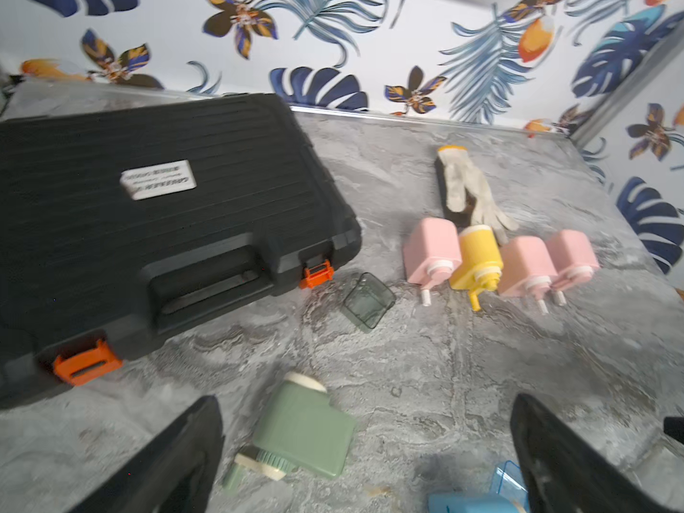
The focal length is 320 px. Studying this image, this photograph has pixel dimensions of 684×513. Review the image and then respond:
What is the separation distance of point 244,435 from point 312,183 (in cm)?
27.1

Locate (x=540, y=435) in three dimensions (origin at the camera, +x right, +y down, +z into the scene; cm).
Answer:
(5.4, 4.5, 8.5)

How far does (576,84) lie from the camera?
0.679 m

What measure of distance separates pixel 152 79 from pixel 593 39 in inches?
33.27

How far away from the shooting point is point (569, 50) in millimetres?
601

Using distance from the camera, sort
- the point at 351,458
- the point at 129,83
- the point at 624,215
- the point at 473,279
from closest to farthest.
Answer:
1. the point at 351,458
2. the point at 473,279
3. the point at 129,83
4. the point at 624,215

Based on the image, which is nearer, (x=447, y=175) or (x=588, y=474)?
(x=588, y=474)

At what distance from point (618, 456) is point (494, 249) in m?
0.298

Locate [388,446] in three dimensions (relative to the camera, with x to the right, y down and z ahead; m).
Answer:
(0.053, 0.193, 0.364)

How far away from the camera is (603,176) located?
2.514 ft

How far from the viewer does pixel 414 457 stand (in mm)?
363

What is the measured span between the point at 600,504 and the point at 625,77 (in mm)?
980

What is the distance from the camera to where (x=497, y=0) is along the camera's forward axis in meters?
0.502

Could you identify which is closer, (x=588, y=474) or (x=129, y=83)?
(x=588, y=474)

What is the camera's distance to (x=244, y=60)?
54.5 cm

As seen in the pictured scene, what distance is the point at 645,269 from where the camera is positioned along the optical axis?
0.597m

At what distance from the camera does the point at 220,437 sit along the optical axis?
0.104 meters

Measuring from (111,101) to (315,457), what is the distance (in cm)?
55.5

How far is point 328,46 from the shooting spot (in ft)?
1.767

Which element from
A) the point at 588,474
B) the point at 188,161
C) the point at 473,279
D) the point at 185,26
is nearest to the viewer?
the point at 588,474

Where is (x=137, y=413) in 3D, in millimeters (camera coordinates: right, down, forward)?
(-193, 139, 336)

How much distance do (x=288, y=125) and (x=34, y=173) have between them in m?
0.274

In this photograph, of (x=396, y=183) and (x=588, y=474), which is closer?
(x=588, y=474)
